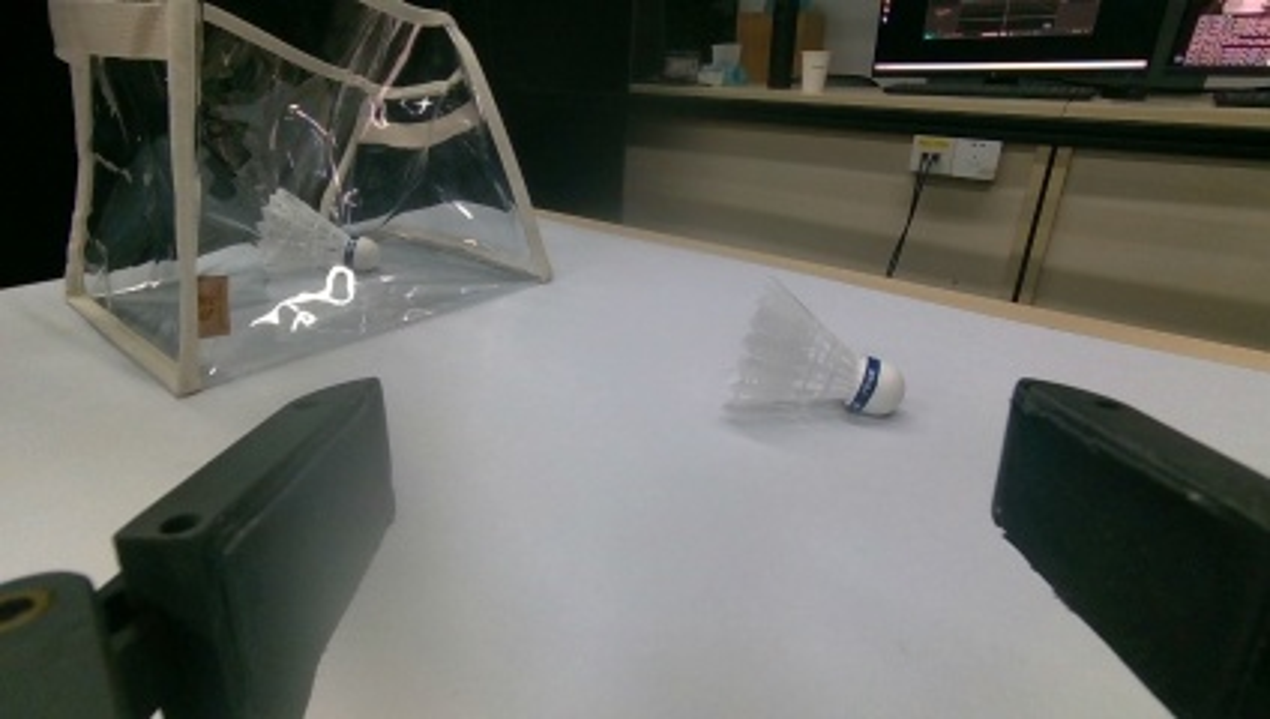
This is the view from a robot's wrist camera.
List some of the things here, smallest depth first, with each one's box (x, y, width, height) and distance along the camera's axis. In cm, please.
1. clear plastic bag: [48, 0, 503, 395]; 35.5 cm
2. white shuttlecock: [258, 189, 122, 84]; 37.6 cm
3. white power outlet: [950, 138, 50, 42]; 133.8 cm
4. white power outlet: [911, 135, 44, 42]; 137.0 cm
5. paper cup: [803, 51, 27, 42]; 166.2 cm

